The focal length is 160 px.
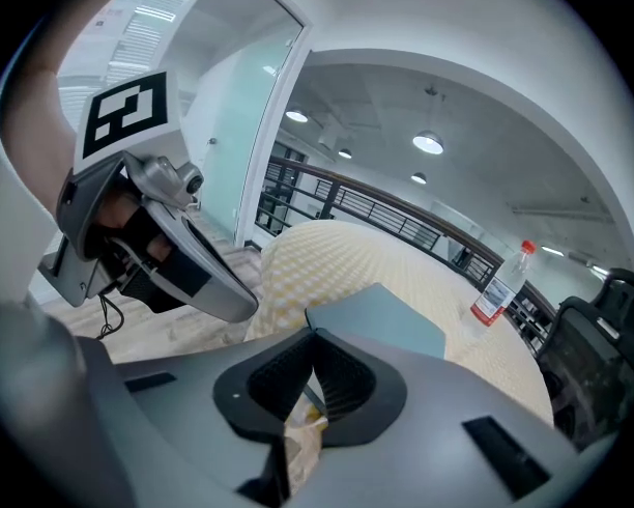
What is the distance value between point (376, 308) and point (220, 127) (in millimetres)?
2183

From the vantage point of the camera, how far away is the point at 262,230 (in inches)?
72.11

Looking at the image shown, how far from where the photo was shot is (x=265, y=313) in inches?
6.60

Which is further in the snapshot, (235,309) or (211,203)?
(211,203)

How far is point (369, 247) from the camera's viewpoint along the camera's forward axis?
483 mm

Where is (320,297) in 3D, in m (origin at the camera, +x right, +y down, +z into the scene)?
(0.005, 0.057, 0.202)

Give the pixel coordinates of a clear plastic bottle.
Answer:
(497,287)

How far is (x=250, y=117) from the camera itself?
1060mm

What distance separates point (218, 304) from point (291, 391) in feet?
0.242

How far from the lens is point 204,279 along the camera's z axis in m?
0.082

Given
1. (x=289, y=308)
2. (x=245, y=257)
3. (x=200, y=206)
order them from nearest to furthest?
(x=289, y=308), (x=245, y=257), (x=200, y=206)

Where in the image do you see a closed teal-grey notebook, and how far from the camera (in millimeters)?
(383,316), 192 millimeters

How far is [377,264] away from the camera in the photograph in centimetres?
37.8

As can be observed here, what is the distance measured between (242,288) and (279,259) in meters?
0.136

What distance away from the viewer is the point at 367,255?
0.406 metres

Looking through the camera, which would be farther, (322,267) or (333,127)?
(333,127)

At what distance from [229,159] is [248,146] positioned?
1.050 ft

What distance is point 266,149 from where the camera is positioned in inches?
47.43

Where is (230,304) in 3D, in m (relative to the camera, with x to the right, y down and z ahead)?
(-0.061, 0.036, 0.100)
